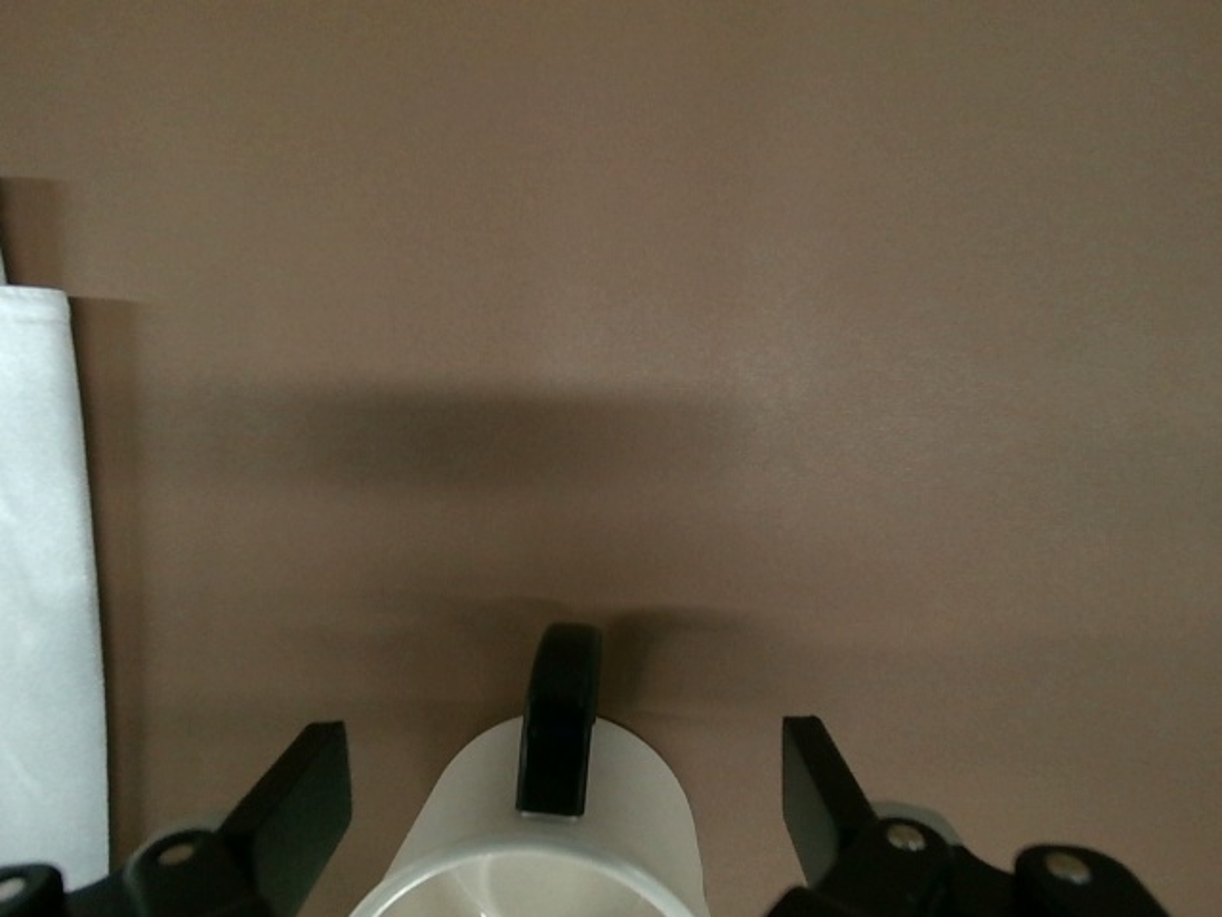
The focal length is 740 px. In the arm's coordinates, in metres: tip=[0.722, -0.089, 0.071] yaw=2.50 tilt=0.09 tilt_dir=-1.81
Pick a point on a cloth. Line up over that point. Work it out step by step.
Cloth: pixel (52, 707)
Where the gripper would land: (569, 719)
Error right in the picture ≈ -0.176 m
Error up in the picture ≈ -0.023 m
Picture right, in the arm's axes = (cos(yaw), sin(yaw)) = (cos(2.50), sin(2.50)) = (-0.801, 0.598)
Picture up, in the arm's axes = (-sin(yaw), cos(yaw)) = (-0.598, -0.801)
Move = error right × picture right + error up × picture up = -0.176 × (-0.801, 0.598) + (-0.023) × (-0.598, -0.801) = (0.155, -0.087) m
Target = tip + move = (0.722, -0.089) + (0.155, -0.087) = (0.877, -0.176) m
Distance to move = √(0.155² + (-0.087)²) = 0.178 m
Lined up to begin with (within 0.02 m)? 0.178 ≥ 0.02, so no
